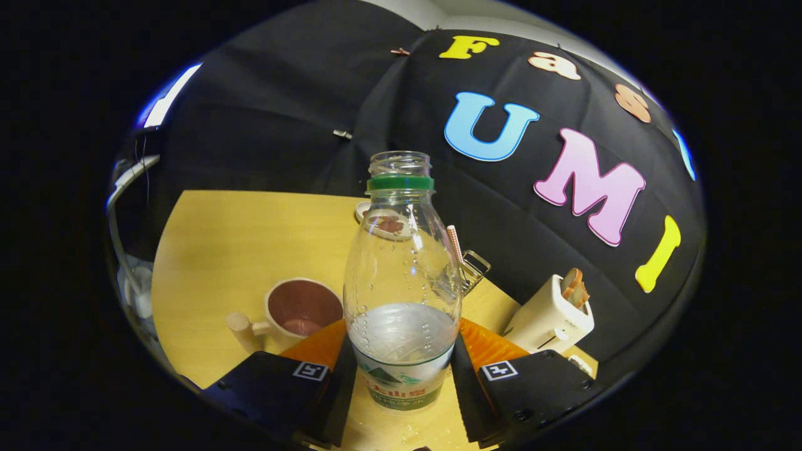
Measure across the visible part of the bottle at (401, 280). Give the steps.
Actual span ≈ 5.7 cm
Edges: (344, 280), (460, 280)
Apparent span = 460 - 344 = 116 px
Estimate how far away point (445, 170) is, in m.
0.691
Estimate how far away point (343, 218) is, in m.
0.604
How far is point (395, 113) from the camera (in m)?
0.837
